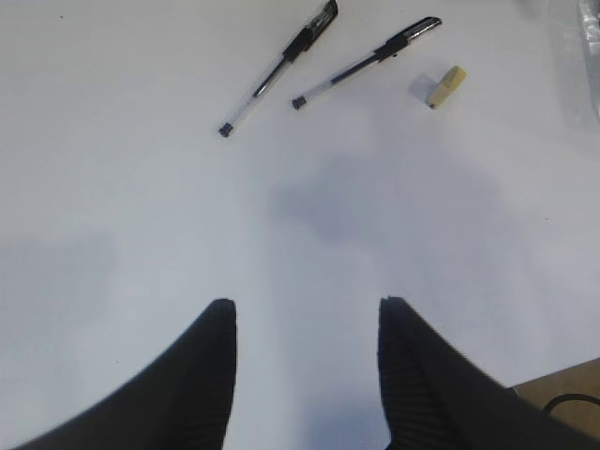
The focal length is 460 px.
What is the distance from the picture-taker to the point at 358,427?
32.4 centimetres

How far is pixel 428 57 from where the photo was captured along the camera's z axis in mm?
396

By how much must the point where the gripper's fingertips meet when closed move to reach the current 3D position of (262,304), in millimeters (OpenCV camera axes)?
(-30, 37, 213)

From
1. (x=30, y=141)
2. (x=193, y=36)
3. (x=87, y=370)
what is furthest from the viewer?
(x=193, y=36)

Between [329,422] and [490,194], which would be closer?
[329,422]

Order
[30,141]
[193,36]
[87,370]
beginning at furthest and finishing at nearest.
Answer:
[193,36] > [30,141] > [87,370]

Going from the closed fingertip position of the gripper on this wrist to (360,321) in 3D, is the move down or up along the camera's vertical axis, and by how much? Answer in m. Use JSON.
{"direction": "down", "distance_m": 0.050}

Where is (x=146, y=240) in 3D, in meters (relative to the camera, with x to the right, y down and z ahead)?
(-0.110, 0.022, 0.332)

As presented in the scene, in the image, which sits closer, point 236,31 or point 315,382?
point 315,382

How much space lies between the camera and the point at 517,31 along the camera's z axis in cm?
41.5

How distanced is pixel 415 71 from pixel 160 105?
0.692ft

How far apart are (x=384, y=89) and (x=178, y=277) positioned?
22.3 cm

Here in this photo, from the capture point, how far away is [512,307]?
35.8 centimetres

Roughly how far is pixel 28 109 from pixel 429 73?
0.32 m

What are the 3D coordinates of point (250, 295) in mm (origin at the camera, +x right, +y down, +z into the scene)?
(-36, 62, 333)

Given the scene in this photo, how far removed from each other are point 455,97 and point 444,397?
0.36 m

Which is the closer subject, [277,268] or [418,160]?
[277,268]

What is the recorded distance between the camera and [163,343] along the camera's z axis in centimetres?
31.8

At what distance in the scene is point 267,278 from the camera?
33.7 cm

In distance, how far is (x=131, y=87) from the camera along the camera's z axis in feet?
1.16

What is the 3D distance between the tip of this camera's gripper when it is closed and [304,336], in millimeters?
220

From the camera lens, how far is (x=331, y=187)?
1.178ft

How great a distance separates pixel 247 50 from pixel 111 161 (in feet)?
0.45

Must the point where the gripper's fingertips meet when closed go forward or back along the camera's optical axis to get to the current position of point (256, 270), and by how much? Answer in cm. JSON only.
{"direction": "forward", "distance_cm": 21.7}

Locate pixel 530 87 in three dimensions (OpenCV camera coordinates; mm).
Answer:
(199, -106, 404)

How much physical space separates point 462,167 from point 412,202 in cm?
5.4

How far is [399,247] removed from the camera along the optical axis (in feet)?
1.17
